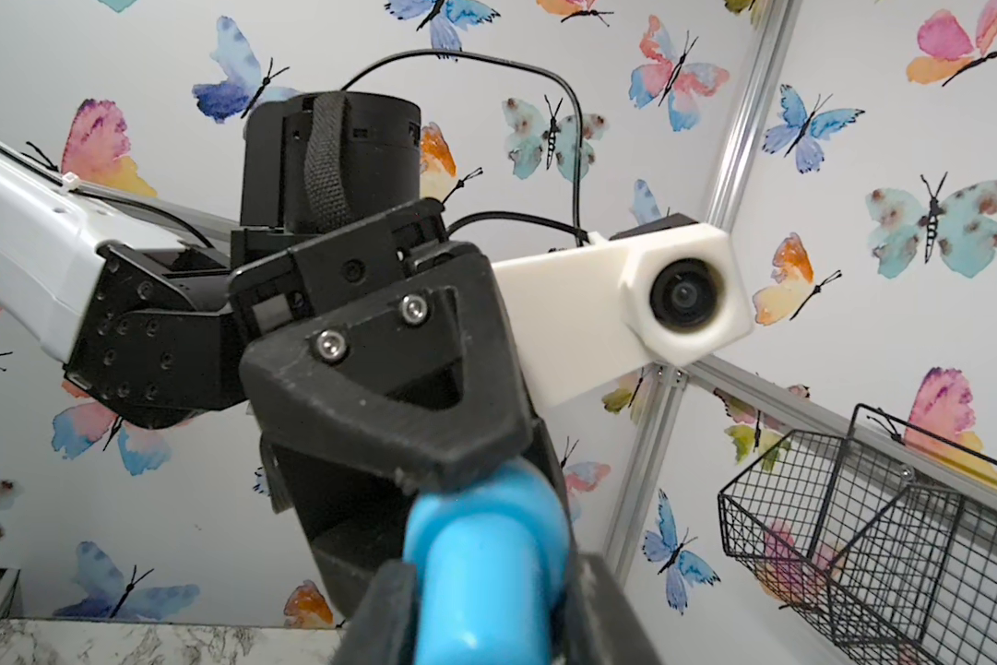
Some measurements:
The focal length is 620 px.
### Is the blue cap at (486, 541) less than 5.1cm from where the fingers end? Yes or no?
Yes

